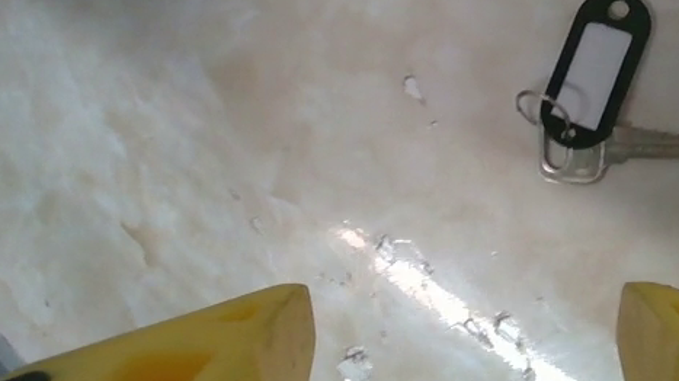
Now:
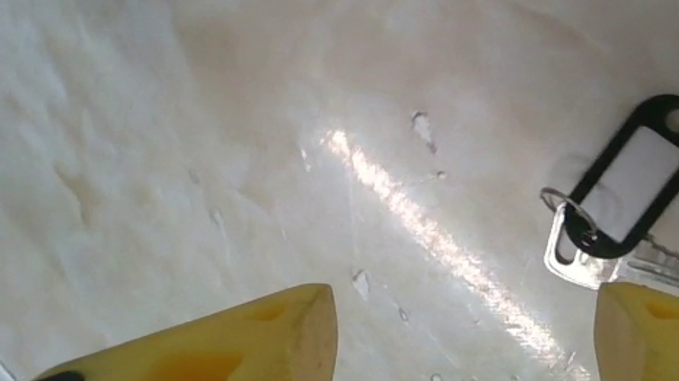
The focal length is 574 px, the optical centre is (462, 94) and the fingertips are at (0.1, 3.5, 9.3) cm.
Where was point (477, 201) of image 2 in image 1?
[470, 137]
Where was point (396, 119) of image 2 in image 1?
[389, 88]
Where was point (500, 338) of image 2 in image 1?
[520, 262]
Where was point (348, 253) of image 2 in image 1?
[370, 222]
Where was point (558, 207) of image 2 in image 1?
[537, 117]
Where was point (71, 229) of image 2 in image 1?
[138, 275]
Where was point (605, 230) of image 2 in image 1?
[579, 122]
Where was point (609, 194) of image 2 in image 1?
[576, 89]
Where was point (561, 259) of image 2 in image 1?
[554, 166]
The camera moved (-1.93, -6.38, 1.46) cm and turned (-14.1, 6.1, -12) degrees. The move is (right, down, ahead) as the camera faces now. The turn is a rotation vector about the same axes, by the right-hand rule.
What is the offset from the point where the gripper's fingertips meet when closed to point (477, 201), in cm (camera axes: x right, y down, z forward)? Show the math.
In image 1: (470, 137)
Lens distortion: small
Without the rotation = (470, 137) rotated by (14.1, -6.1, 12) degrees = (414, -10)
Parallax in y = -10 − 201 = -211 px
Pixels from centre = -10 − 94 = -104 px
Depth = (focal length × move down − pixels from centre × move ahead) / parallax = (574 × (-6.38) − (-104) × 1.46) / (-211) = (-3662.12 − (-151.84)) / (-211) = -3510.28 / (-211) = 16.6 cm
Right of the camera = (x − centre x) × depth / focal length = (477 − 462) × 16.6 / 574 = 0.4 cm
Down from the camera = (y − centre y) × depth / focal length = (201 − 94) × 16.6 / 574 = 3.1 cm
From the fingertips = (right, down, depth) − fingertips = (0.4, 3.1, 16.6) − (0.1, 3.5, 9.3) = (0.3, -0.4, 7.3) cm
Between the fingers? no
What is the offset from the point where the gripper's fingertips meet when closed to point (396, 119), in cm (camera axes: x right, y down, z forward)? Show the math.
In image 1: (389, 88)
Lens distortion: small
Without the rotation = (389, 88) rotated by (14.1, -6.1, 12) degrees = (340, -80)
Parallax in y = -80 − 119 = -199 px
Pixels from centre = -80 − 94 = -174 px
Depth = (focal length × move down − pixels from centre × move ahead) / parallax = (574 × (-6.38) − (-174) × 1.46) / (-199) = (-3662.12 − (-254.04)) / (-199) = -3408.08 / (-199) = 17.1 cm
Right of the camera = (x − centre x) × depth / focal length = (396 − 462) × 17.1 / 574 = -2.0 cm
Down from the camera = (y − centre y) × depth / focal length = (119 − 94) × 17.1 / 574 = 0.7 cm
From the fingertips = (right, down, depth) − fingertips = (-2.0, 0.7, 17.1) − (0.1, 3.5, 9.3) = (-2.1, -2.8, 7.8) cm
Between the fingers? no
